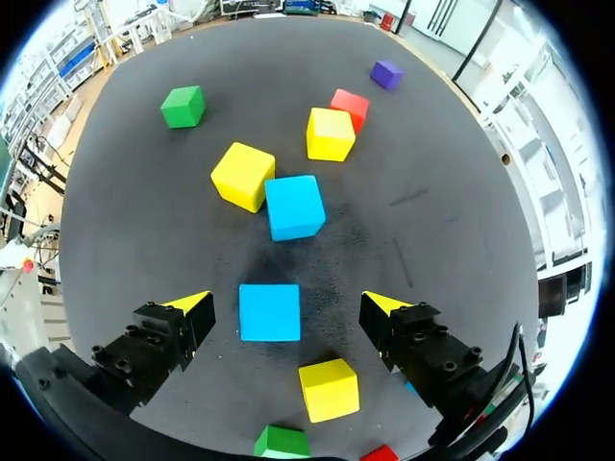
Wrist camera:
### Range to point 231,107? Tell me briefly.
Roughly 6.6 inches from the viewpoint.

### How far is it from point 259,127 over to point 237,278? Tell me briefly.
Close to 4.9 inches.

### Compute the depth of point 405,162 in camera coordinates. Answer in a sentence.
It's 6.5 inches away.

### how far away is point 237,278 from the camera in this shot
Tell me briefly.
Around 4.9 inches.

